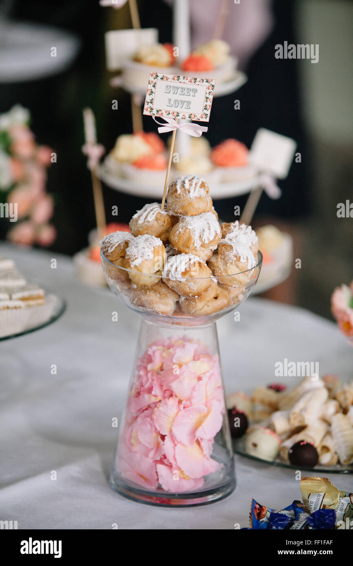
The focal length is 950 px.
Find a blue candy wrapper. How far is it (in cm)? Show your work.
Pixel: (274, 515)
Endpoints: (250, 518), (302, 512)
Apparent span = sqrt((302 - 250)^2 + (518 - 512)^2) = 52 px
Real span ≈ 5.0 cm
Distance = focal length * real span / apparent span = 950 * 5.0 / 52 = 91.3 cm
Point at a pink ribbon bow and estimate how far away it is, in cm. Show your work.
Pixel: (181, 127)
Endpoints: (155, 123), (206, 131)
Apparent span = sqrt((206 - 155)^2 + (131 - 123)^2) = 52 px
Real span ≈ 5.1 cm
Distance = focal length * real span / apparent span = 950 * 5.1 / 52 = 93.2 cm
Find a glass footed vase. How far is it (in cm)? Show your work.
Pixel: (175, 397)
Endpoints: (173, 503), (184, 279)
Apparent span = sqrt((184 - 173)^2 + (503 - 279)^2) = 224 px
Real span ≈ 22.6 cm
Distance = focal length * real span / apparent span = 950 * 22.6 / 224 = 95.8 cm
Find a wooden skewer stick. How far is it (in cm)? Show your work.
Pixel: (95, 178)
Endpoints: (87, 108), (102, 236)
Apparent span = sqrt((102 - 87)^2 + (236 - 108)^2) = 129 px
Real span ≈ 19.7 cm
Distance = focal length * real span / apparent span = 950 * 19.7 / 129 = 145.1 cm
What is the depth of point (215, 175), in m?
1.416
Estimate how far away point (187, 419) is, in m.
0.938
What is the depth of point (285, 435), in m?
1.045
